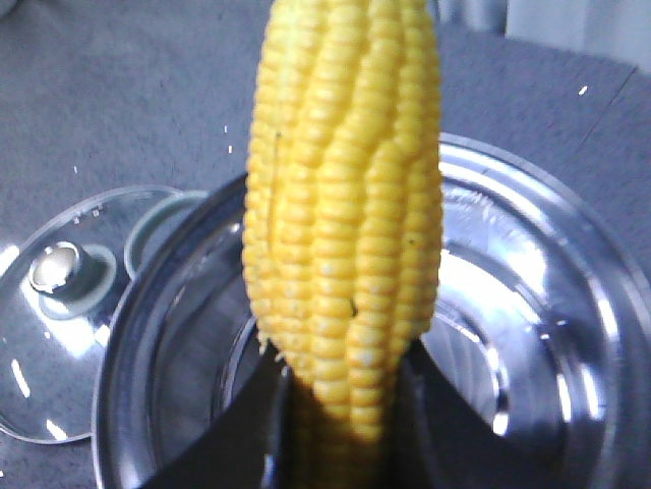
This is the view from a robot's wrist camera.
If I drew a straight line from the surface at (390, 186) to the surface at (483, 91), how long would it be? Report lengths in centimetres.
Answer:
42.3
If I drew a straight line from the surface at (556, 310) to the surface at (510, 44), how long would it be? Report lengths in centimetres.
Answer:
35.7
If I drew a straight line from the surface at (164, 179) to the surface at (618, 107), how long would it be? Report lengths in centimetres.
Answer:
42.3
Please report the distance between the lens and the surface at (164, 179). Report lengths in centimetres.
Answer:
51.0
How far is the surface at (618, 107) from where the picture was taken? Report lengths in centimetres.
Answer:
42.0
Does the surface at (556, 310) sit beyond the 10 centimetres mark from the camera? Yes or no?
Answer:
yes
